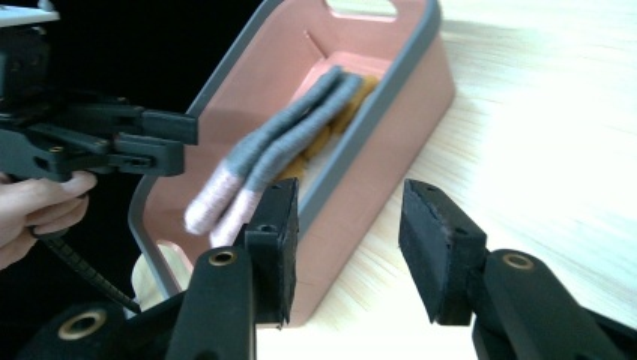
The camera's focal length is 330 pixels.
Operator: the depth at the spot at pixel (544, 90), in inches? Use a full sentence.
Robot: Relative to the camera, the spot at pixel (544, 90) sits at a depth of 8.7 in.
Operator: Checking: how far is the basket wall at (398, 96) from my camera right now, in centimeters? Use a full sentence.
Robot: From the lens, the basket wall at (398, 96) is about 20.1 cm away.
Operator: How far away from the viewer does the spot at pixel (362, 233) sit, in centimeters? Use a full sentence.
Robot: The spot at pixel (362, 233) lies at roughly 24.8 cm from the camera.
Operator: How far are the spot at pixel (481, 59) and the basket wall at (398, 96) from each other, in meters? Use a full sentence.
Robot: The basket wall at (398, 96) lies at a distance from the spot at pixel (481, 59) of about 0.108 m.
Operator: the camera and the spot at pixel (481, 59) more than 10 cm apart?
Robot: Yes.
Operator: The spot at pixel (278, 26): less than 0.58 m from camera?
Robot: Yes.
